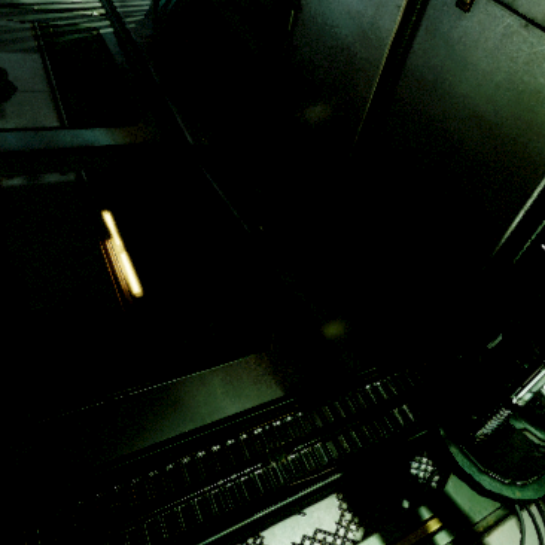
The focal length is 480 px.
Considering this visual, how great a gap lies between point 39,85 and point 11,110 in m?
0.64

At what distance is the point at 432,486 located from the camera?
2854 millimetres

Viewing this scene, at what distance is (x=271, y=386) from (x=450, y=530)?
1.27 metres

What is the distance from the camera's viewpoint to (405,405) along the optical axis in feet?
10.1

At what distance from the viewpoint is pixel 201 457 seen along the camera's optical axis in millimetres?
2670

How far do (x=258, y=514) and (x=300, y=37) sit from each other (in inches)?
176

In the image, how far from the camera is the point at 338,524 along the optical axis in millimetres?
2638

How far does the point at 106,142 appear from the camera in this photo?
5403 mm

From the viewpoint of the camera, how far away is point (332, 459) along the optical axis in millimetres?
2774

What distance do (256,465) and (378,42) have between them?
11.1ft

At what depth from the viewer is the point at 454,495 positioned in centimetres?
272

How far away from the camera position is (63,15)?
7237 millimetres

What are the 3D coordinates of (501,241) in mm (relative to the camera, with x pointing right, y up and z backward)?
(1618, 220, -3168)

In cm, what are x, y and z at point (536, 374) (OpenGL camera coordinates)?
(111, -42, -191)

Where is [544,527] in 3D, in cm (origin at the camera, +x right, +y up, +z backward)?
(160, -148, -273)

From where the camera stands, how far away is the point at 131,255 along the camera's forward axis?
12.9 ft

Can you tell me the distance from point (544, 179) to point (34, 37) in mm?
6702
